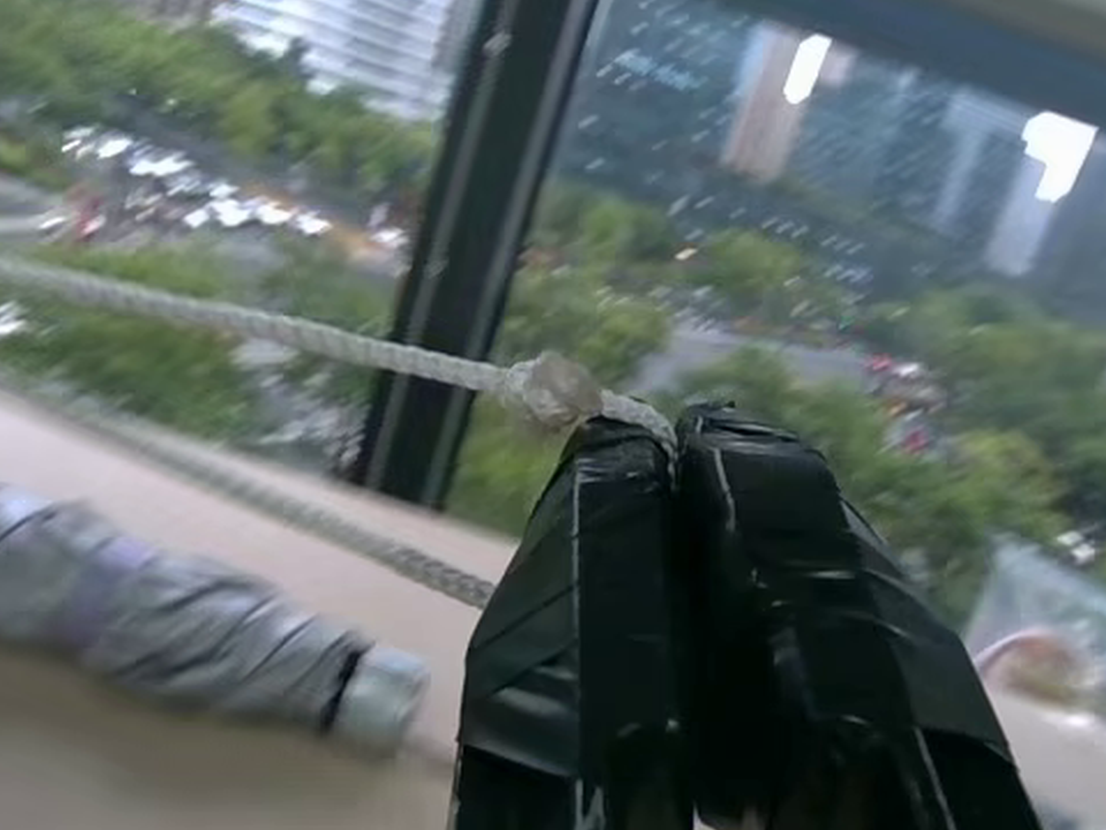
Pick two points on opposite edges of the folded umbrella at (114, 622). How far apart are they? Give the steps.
Physical span ≈ 5.0 cm
Opposite edges: (95, 675), (144, 543)
Span in the image = sqrt((144 - 95)^2 + (675 - 543)^2) = 141 px
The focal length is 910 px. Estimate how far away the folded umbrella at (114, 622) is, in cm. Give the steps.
Depth = focal length * physical span / span in the image = 910 * 5.0 / 141 = 32.3 cm
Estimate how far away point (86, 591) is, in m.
0.33
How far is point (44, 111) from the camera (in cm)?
103.2
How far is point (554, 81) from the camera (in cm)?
81.2
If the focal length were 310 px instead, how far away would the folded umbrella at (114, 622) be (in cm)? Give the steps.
Depth = focal length * physical span / span in the image = 310 * 5.0 / 141 = 11.0 cm
